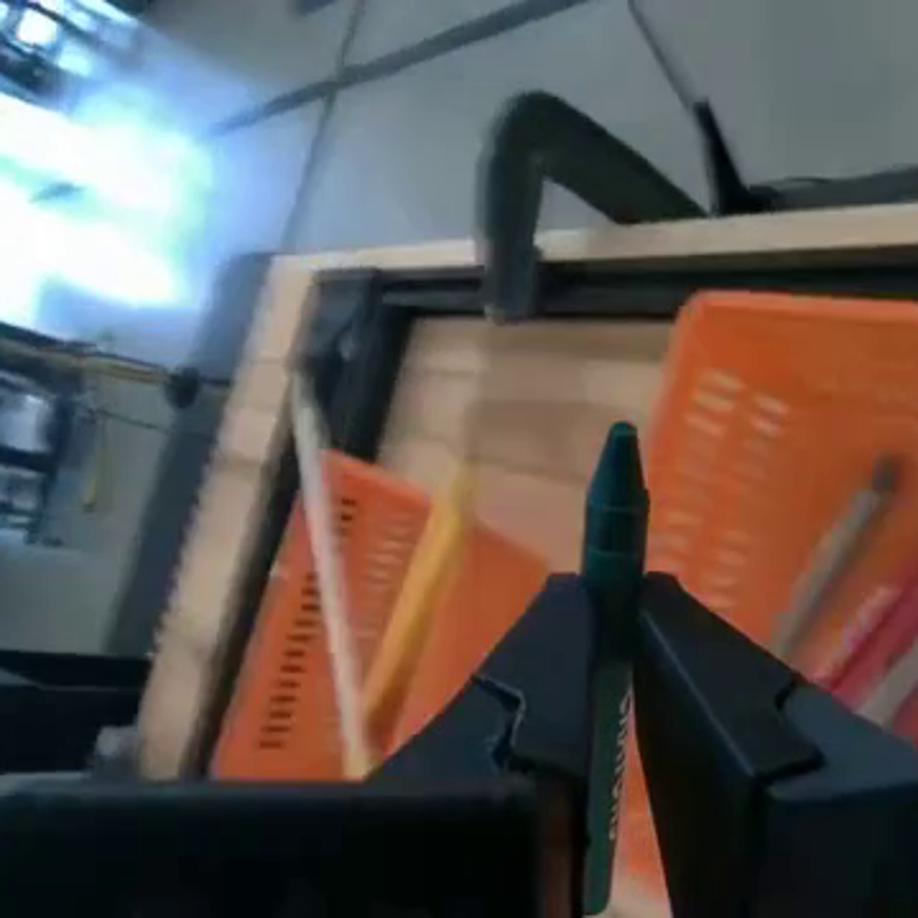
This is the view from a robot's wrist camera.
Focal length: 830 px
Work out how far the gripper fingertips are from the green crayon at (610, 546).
Close to 1.3 centimetres.
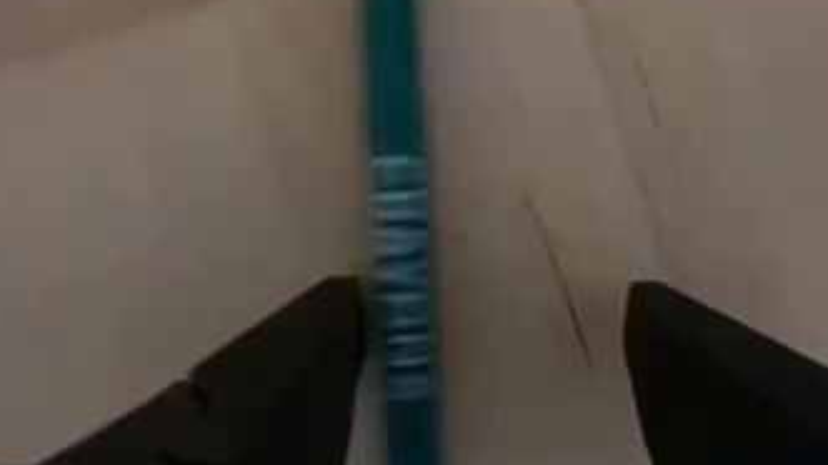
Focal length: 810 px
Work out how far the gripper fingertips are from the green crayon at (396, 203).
Close to 2.4 centimetres.
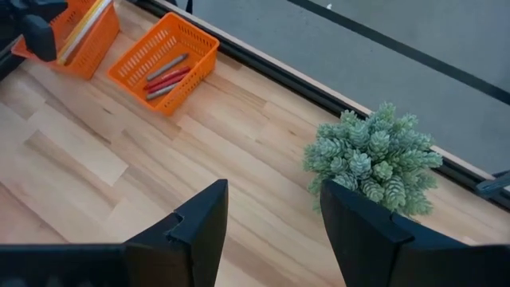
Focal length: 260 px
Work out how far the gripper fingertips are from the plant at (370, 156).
Close to 19.4 centimetres.
